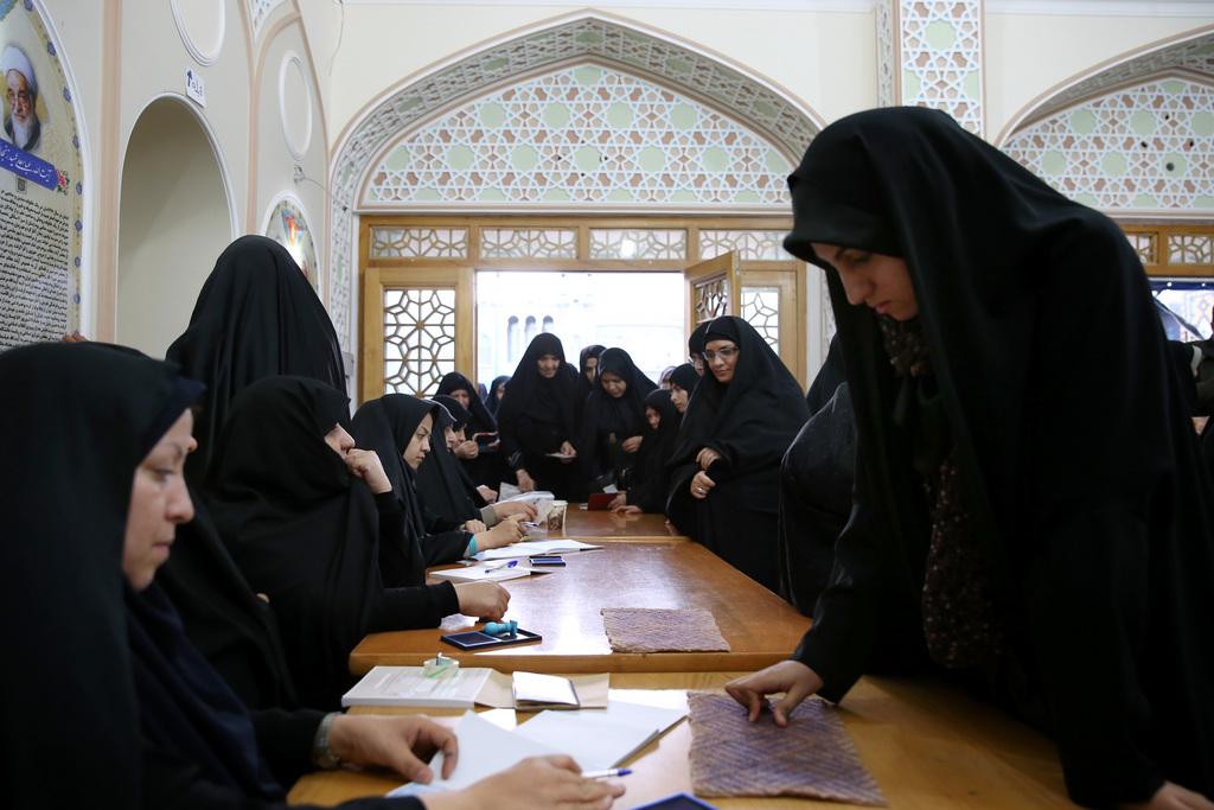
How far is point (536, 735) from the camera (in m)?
1.139
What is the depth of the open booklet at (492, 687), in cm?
134.9
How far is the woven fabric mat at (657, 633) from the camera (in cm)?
169.7
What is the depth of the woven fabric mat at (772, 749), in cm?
106.9
